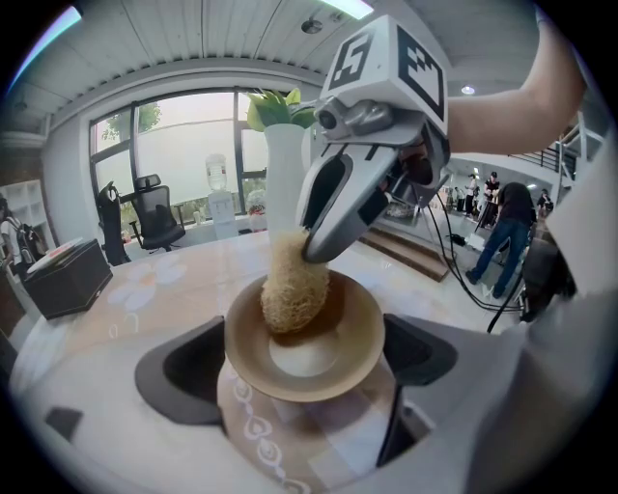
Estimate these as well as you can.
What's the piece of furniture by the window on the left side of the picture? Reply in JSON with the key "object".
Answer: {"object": "office chair"}
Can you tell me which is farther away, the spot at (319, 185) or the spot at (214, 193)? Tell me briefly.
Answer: The farther one is the spot at (214, 193).
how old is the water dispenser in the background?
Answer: Can't tell its age from the photo.
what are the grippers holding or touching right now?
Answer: a loofah-like scrubber and a bowl
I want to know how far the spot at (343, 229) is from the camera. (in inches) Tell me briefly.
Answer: Roughly 4.3 in from the viewpoint.
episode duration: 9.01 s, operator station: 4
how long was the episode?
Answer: 9.01 s
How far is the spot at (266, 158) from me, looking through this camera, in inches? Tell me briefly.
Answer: Estimated at 86.2 in.
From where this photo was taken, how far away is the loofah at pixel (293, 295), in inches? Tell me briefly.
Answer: The loofah at pixel (293, 295) sits about 5.0 in away.
